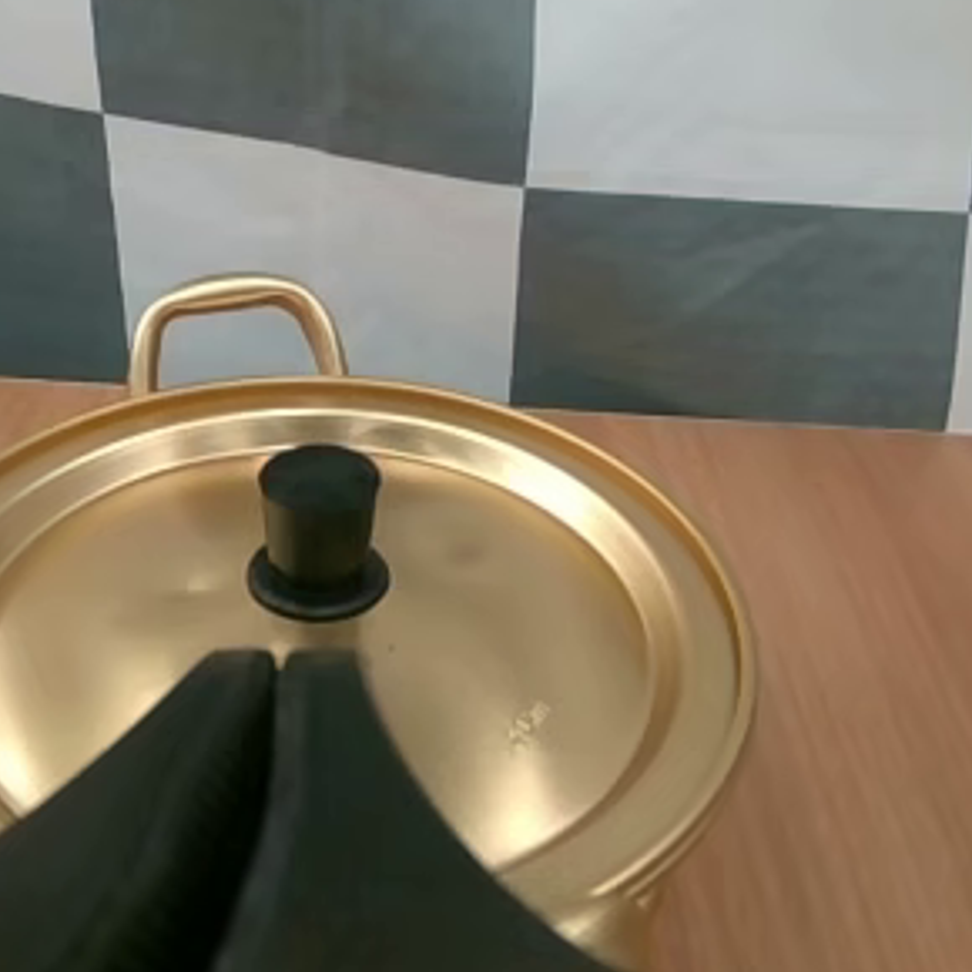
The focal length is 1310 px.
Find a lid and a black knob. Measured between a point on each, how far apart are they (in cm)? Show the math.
Lid: at (541, 618), depth ~ 25.8 cm
Black knob: at (316, 574), depth ~ 24.1 cm
Offset across the image ~ 4.4 cm
Depth offset = 25.8 - 24.1 = 1.7 cm
Total distance = sqrt(offset across the image**2 + depth offset**2) = sqrt(4.4**2 + 1.7**2) = 4.7 cm
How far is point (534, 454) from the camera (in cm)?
30.1
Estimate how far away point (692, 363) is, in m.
0.464
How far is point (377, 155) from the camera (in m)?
0.450
